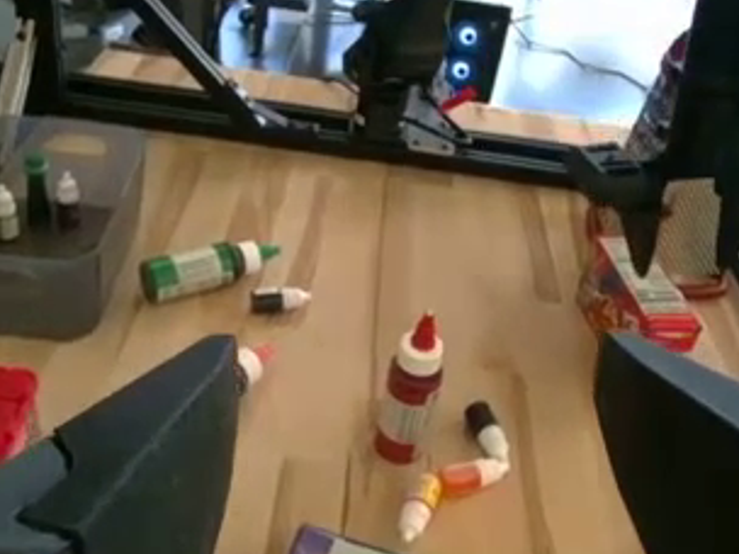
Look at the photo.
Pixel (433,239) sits 75.7 cm from the camera.
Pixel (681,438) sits 8.5 cm from the camera.
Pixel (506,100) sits 298.1 cm from the camera.
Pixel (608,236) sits 72.5 cm from the camera.
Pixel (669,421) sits 8.8 cm from the camera.
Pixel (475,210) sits 80.6 cm from the camera.
